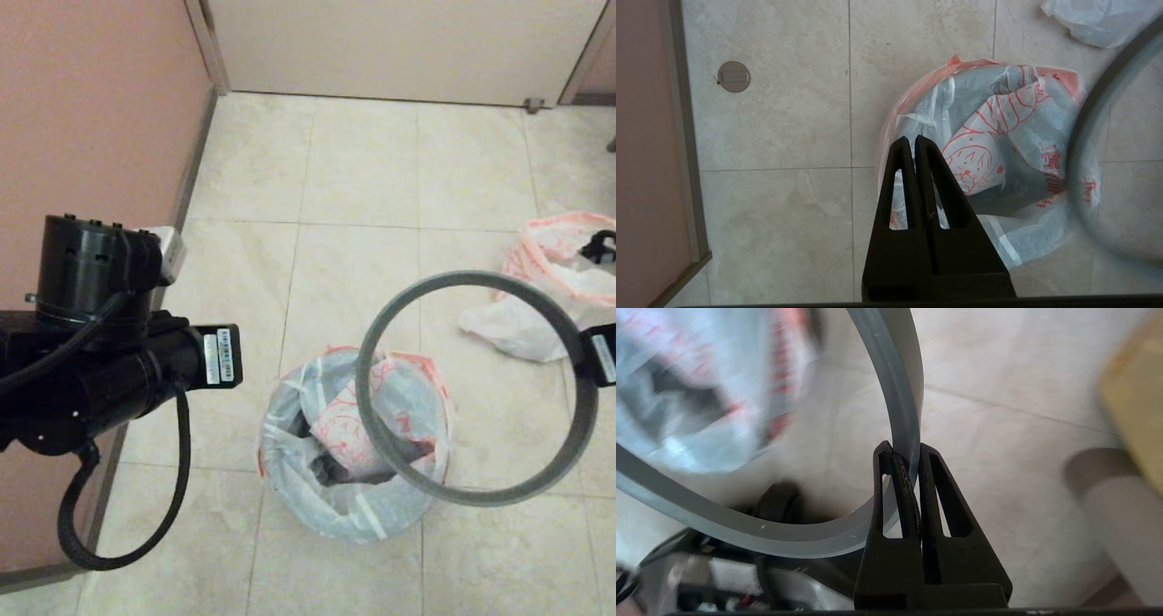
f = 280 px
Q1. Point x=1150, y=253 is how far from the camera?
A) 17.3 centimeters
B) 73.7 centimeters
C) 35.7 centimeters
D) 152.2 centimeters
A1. B)

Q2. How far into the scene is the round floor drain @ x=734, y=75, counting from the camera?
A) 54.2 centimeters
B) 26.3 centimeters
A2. A)

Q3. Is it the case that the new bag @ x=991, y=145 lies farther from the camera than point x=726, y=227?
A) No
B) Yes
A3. A)

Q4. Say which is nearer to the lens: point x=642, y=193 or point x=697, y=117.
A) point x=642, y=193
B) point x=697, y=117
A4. A)

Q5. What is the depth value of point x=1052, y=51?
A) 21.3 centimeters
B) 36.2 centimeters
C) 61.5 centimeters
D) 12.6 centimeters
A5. C)

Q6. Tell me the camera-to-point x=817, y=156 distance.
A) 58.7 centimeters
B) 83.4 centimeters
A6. A)

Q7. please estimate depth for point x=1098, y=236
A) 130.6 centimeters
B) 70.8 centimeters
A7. B)

